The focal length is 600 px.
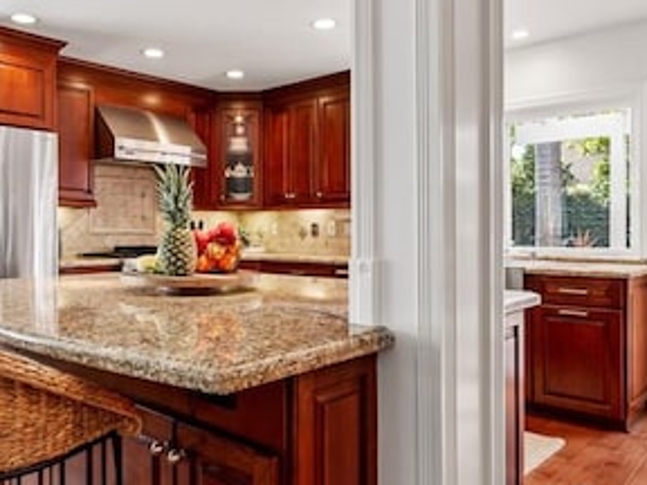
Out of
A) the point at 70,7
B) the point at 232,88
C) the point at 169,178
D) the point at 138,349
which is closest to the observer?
the point at 138,349

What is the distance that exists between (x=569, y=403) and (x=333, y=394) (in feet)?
9.60

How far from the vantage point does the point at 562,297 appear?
3.81 meters

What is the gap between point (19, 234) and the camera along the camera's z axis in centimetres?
355

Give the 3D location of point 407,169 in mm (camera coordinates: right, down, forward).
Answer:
(172, -160, 1337)

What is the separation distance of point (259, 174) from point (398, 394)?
4.32 m

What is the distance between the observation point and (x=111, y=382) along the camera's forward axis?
1.57m

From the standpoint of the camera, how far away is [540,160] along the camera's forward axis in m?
4.58

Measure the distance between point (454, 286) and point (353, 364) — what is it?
284 millimetres

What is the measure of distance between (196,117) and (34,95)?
1.84 metres

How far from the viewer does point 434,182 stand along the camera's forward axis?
1318mm

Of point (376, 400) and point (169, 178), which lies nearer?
point (376, 400)

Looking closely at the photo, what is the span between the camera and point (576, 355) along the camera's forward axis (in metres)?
3.76

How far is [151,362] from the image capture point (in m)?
1.03

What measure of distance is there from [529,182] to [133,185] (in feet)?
10.5

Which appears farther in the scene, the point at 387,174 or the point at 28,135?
the point at 28,135

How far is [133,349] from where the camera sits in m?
1.11

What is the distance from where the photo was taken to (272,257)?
5.45m

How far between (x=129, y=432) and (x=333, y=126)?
4198 mm

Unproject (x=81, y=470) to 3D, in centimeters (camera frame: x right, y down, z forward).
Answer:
(-69, 65, 164)

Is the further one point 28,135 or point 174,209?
point 28,135

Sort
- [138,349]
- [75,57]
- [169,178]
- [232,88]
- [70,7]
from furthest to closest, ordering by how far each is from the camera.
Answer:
[232,88] > [75,57] > [70,7] > [169,178] > [138,349]

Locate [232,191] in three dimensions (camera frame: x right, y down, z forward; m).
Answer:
(-0.88, -0.47, 5.49)
